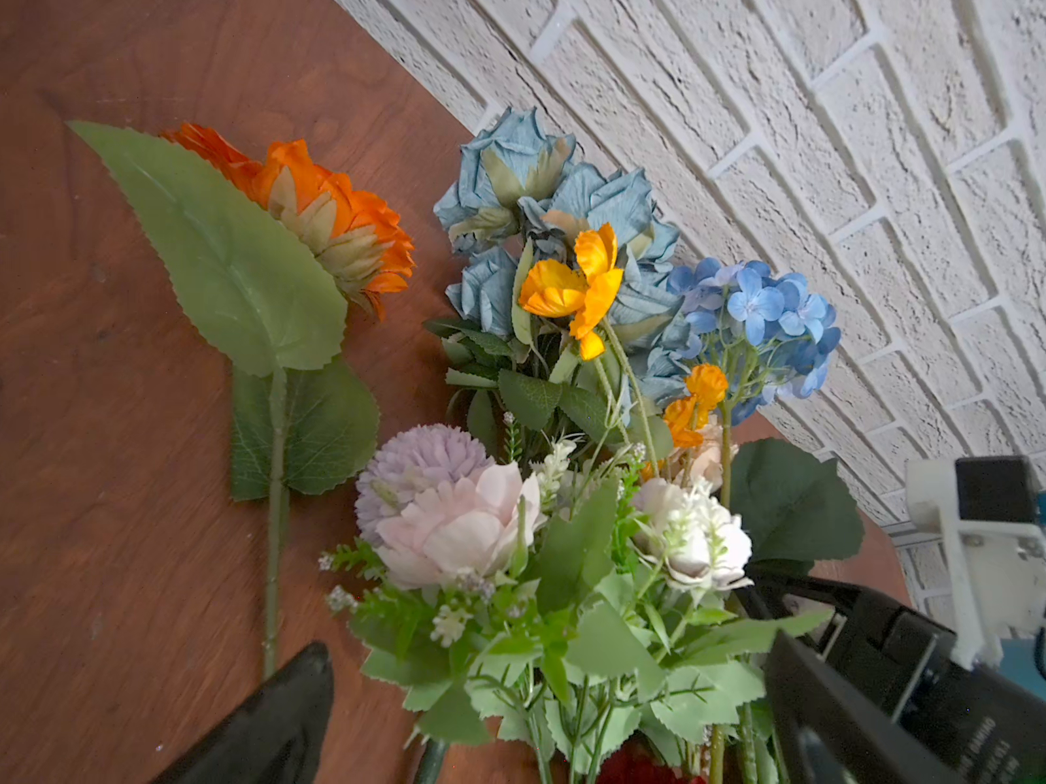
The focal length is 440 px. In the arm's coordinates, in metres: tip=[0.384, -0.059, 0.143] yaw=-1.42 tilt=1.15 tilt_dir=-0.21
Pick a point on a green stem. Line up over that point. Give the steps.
Green stem: pixel (277, 507)
Going straight down, the gripper lands at: (452, 674)
Offset right in the picture ≈ -0.045 m
Offset up in the picture ≈ 0.055 m
Picture right, in the arm's axes = (cos(yaw), sin(yaw)) = (cos(-1.42), sin(-1.42)) = (0.150, -0.989)
Picture up, in the arm's axes = (-sin(yaw), cos(yaw)) = (0.989, 0.150)
Move = offset right × picture right + offset up × picture up = -0.045 × (0.150, -0.989) + 0.055 × (0.989, 0.150) = (0.048, 0.053) m
New position = tip + move = (0.384, -0.059) + (0.048, 0.053) = (0.432, -0.006) m
Distance to move = √(0.048² + 0.053²) = 0.072 m
Lined up before the move (within 0.02 m)? 0.072 ≥ 0.02, so no
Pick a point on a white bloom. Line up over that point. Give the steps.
White bloom: pixel (695, 537)
Going straight down, the gripper lands at: (452, 674)
Offset right in the picture ≈ 0.084 m
Offset up in the picture ≈ 0.044 m
Picture right, in the arm's axes = (cos(yaw), sin(yaw)) = (cos(-1.42), sin(-1.42)) = (0.150, -0.989)
Picture up, in the arm's axes = (-sin(yaw), cos(yaw)) = (0.989, 0.150)
Move = offset right × picture right + offset up × picture up = 0.084 × (0.150, -0.989) + 0.044 × (0.989, 0.150) = (0.056, -0.076) m
New position = tip + move = (0.384, -0.059) + (0.056, -0.076) = (0.440, -0.135) m
Distance to move = √(0.056² + (-0.076)²) = 0.094 m
Lined up before the move (within 0.02 m)? 0.094 ≥ 0.02, so no
